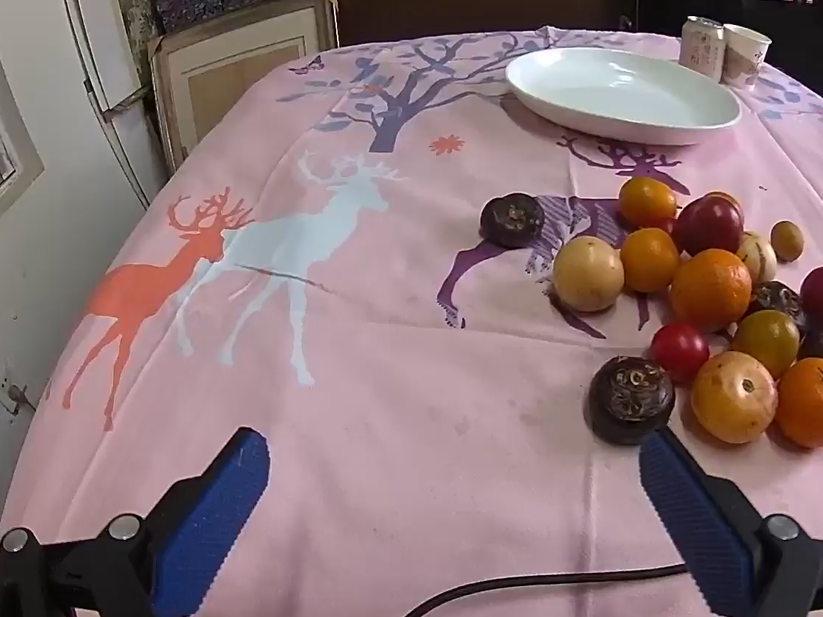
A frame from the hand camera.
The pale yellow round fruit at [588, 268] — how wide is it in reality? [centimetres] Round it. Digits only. 4
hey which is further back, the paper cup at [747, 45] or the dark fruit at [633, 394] paper cup
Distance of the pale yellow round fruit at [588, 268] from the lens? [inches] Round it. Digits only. 9
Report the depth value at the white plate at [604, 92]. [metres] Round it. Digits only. 0.46
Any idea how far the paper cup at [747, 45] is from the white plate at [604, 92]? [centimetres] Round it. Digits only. 25
